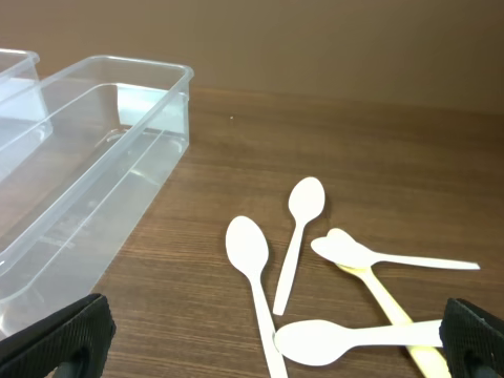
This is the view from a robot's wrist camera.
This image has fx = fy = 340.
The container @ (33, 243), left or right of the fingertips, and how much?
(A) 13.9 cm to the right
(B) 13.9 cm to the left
(B)
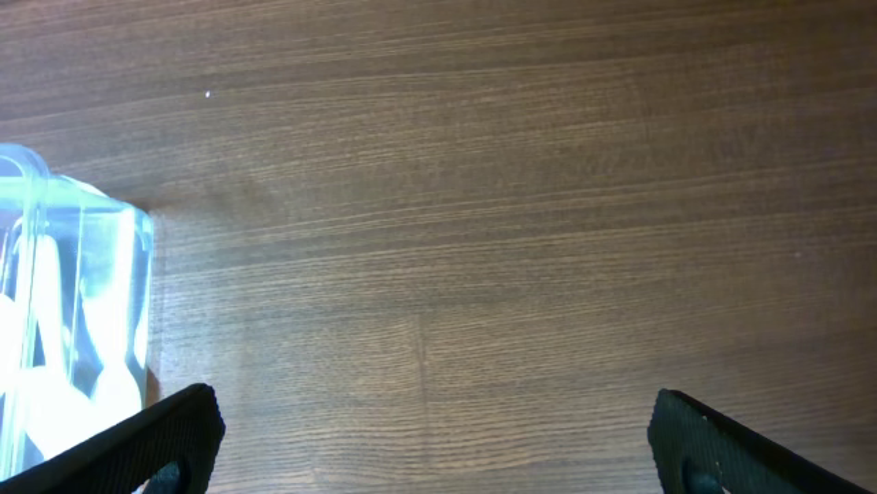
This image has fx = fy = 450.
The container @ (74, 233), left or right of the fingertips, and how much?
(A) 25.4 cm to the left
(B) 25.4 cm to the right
(A)
